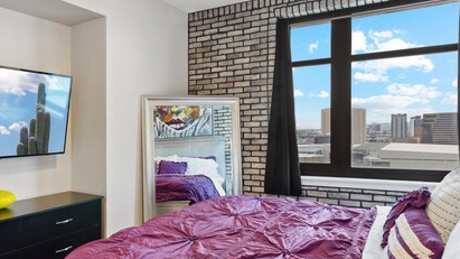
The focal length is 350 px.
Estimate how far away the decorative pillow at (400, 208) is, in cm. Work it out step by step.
Opposite edges: (382, 234), (430, 192)
Real size ≈ 29.7 cm
Size in pixels = √((430 − 382)² + (234 − 192)²) = 64 px
Distance = focal length × real size / size in pixels = 350 × 29.7 / 64 = 162.4 cm
